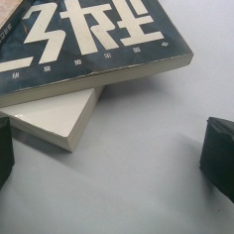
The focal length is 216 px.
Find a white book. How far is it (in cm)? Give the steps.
Pixel: (52, 117)
Endpoints: (44, 99), (53, 144)
Size in the image = √((53 − 44)² + (144 − 99)²) = 46 px
Real size ≈ 2.0 cm
Depth = focal length × real size ÷ size in the image = 216 × 2.0 ÷ 46 = 9.4 cm
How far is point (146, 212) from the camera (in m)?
0.09
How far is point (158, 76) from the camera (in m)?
0.12
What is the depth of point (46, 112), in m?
0.09
